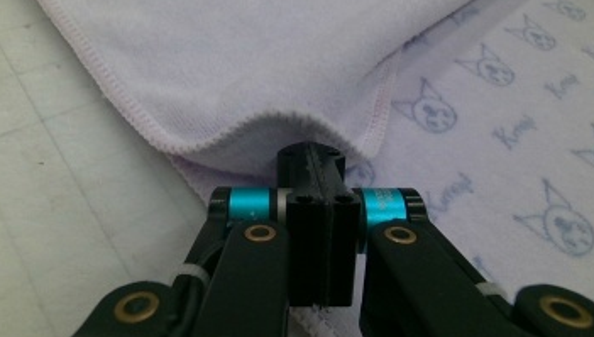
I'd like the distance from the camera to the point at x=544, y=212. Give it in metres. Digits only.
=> 0.138
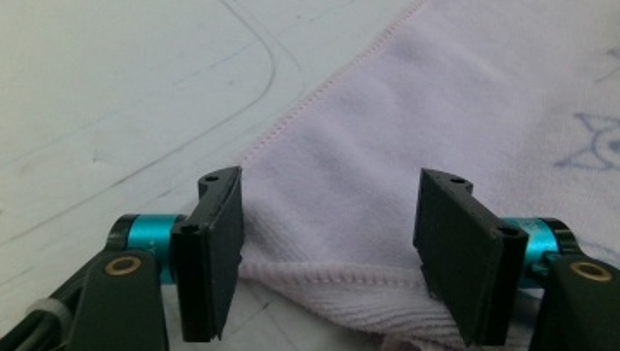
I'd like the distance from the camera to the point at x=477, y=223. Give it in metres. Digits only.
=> 0.073
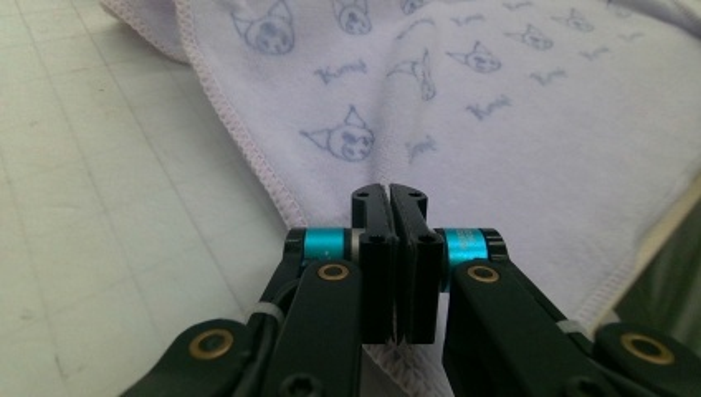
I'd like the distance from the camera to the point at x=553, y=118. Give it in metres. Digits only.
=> 0.170
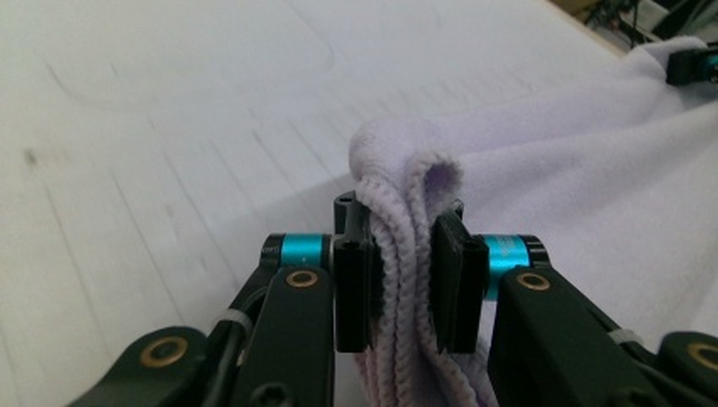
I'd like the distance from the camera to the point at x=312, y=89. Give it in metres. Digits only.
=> 0.201
